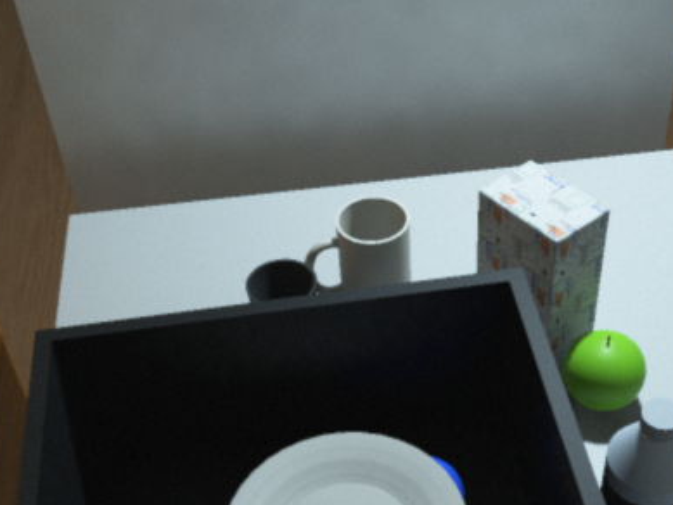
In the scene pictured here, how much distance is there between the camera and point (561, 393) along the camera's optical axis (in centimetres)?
80.4

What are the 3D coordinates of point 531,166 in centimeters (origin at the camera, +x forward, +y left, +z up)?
(101.3, -17.8, 7.7)

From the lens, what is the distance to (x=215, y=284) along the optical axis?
117.5 centimetres

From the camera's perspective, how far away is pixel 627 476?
0.80 m

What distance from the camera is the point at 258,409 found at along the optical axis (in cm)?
96.6

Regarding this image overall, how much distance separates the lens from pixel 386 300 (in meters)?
0.90

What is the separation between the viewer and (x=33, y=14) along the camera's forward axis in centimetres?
121.6

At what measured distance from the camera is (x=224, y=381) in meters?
0.94

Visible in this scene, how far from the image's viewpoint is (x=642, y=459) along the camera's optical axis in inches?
31.20

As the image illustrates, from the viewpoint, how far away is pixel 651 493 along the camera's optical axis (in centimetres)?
79.3
